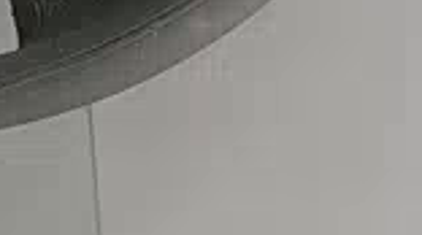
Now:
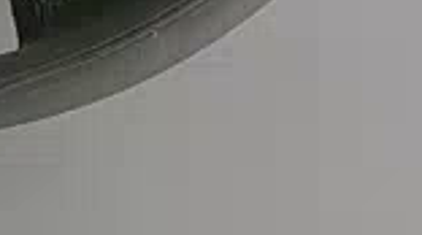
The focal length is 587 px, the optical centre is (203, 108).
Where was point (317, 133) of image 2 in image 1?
out of view
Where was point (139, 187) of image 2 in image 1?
[417, 81]
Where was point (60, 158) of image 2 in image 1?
[345, 63]
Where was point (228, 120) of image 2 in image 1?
out of view
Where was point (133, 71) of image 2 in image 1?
on the gripper
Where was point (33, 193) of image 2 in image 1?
[325, 95]
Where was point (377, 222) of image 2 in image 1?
out of view
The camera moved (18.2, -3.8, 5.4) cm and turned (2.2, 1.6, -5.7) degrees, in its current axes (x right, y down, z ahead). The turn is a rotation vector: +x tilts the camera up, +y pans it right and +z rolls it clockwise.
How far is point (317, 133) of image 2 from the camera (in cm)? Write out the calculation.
Match in image 1: out of view, so can't triangulate
Depth ≈ 36.9 cm
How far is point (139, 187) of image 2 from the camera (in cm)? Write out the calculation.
Match in image 1: (417, 81)
Lens distortion: small
With the camera's turn undone = (417, 81) rotated by (-2.2, -1.6, 5.7) degrees = (399, 124)
Disparity in x = 399 - 139 = 260 px
Pixels from centre = 399 - 203 = 196 px
Depth = (focal length × move right - pixels from centre × move ahead) / disparity = (587 × 18.2 - 196 × 5.4) / 260 = (10683.4 - 1058.4) / 260 = 9625 / 260 = 37.0 cm
